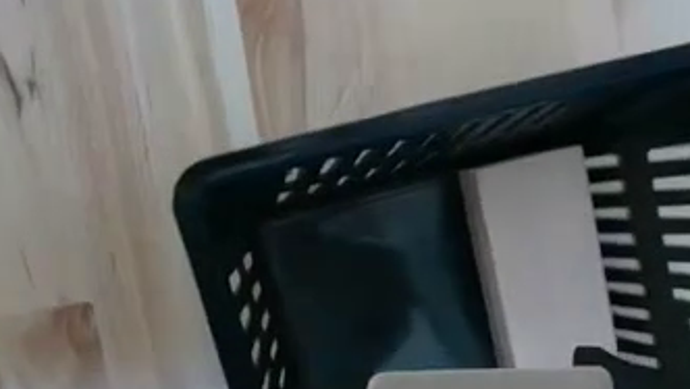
Prompt: What's the range from the camera to the spot at pixel column 381, row 329?
a: 28.8 cm
b: 17.2 cm
Response: b

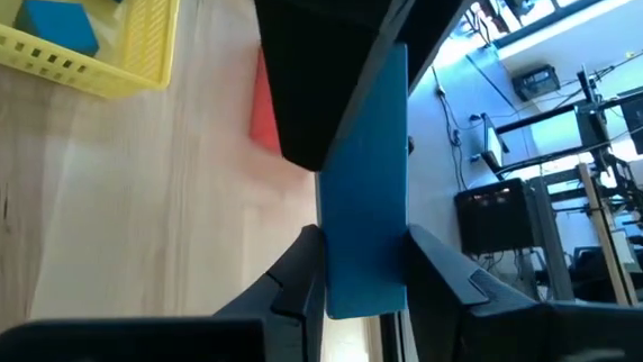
Prompt: What's the range from the camera to the spot at pixel column 350, row 308?
a: 19.5 cm
b: 5.6 cm
c: 36.7 cm
d: 10.4 cm
Response: d

